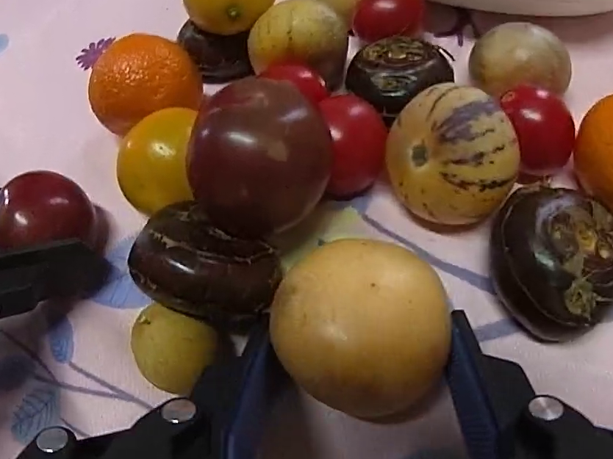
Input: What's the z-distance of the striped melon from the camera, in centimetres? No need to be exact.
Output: 12 cm.
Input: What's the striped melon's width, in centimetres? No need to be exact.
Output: 4 cm.
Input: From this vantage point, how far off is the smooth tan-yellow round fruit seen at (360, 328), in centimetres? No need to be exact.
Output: 10 cm.
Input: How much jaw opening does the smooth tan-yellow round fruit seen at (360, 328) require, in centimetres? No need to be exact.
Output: 4 cm.
